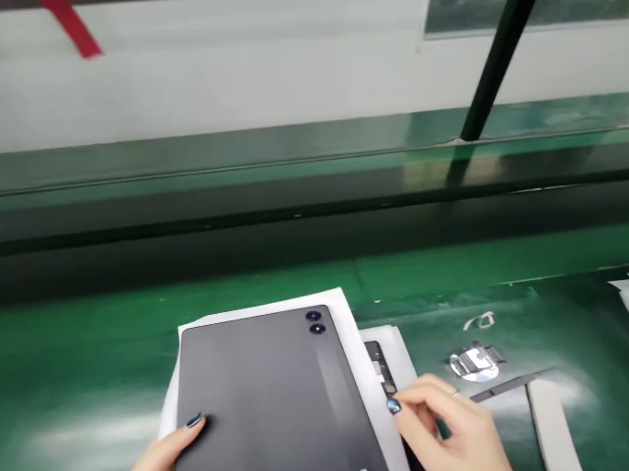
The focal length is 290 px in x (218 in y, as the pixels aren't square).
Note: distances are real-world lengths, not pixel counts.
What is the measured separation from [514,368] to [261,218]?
1.830 feet

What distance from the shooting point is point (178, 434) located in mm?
203

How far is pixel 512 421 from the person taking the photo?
26.0 cm

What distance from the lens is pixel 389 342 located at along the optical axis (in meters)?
0.34

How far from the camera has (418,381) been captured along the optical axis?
218 mm

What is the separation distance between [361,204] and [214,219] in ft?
1.05

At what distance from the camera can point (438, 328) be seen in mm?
359

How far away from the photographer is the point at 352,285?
17.66 inches

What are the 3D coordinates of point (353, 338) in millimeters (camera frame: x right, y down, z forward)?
(40, 141, 276)

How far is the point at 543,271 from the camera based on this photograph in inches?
17.05

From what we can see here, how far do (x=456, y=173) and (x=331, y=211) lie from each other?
613 mm

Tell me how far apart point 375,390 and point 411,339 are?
0.14 metres

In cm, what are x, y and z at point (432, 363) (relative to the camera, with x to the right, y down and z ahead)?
(14.8, 21.4, 32.3)

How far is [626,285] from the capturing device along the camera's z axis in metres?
0.36

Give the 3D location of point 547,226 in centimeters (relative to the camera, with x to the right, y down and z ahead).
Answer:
(63.3, -3.1, 74.1)

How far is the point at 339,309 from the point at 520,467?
10.77 inches

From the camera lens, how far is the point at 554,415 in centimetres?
25.1
